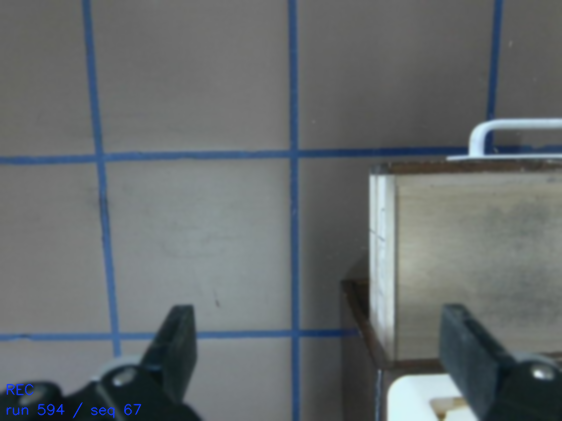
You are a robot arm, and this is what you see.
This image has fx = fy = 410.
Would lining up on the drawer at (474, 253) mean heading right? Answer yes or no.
yes

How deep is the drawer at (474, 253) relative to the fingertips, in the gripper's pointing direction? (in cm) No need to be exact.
around 23 centimeters

